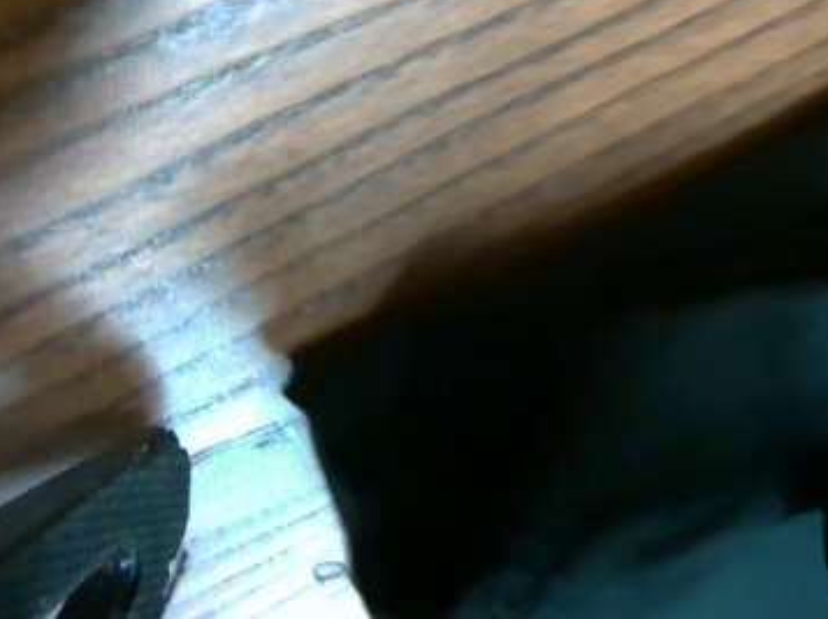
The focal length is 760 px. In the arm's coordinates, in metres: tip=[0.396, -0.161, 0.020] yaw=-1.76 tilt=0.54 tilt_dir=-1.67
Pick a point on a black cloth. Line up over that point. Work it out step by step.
Black cloth: at (580, 420)
Spot straight below the gripper: (417, 362)
Error right in the picture ≈ 0.024 m
Error up in the picture ≈ -0.014 m
Picture right, in the arm's axes = (cos(yaw), sin(yaw)) = (cos(-1.76), sin(-1.76)) = (-0.188, -0.982)
Picture up, in the arm's axes = (-sin(yaw), cos(yaw)) = (0.982, -0.188)
Move = error right × picture right + error up × picture up = 0.024 × (-0.188, -0.982) + (-0.014) × (0.982, -0.188) = (-0.018, -0.021) m
Target = tip + move = (0.396, -0.161) + (-0.018, -0.021) = (0.378, -0.182) m
Length of the move = √((-0.018)² + (-0.021)²) = 0.028 m
Lined up before the move (within 0.02 m)? 0.028 ≥ 0.02, so no
